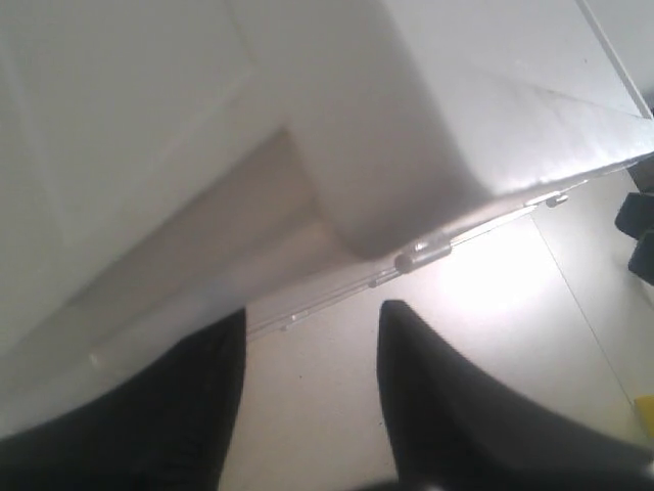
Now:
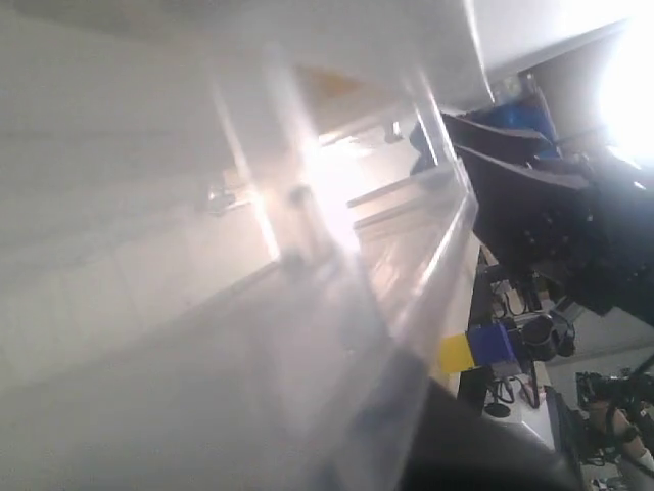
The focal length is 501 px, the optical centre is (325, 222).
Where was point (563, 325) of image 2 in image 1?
out of view
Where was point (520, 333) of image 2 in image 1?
out of view
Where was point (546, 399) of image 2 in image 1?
out of view
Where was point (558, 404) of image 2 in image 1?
out of view
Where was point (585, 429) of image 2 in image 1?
out of view
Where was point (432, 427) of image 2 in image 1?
on the gripper
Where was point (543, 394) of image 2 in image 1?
out of view
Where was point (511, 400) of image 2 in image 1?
out of view
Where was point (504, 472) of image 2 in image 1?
on the gripper
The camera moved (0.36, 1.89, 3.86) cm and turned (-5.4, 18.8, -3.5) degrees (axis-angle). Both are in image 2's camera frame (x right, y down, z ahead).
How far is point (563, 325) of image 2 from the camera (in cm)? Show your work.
Same point in image 1: out of view, so can't triangulate
Depth by eye ≈ 109.7 cm
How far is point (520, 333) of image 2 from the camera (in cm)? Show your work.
Same point in image 1: out of view, so can't triangulate
Depth by eye ≈ 103.1 cm
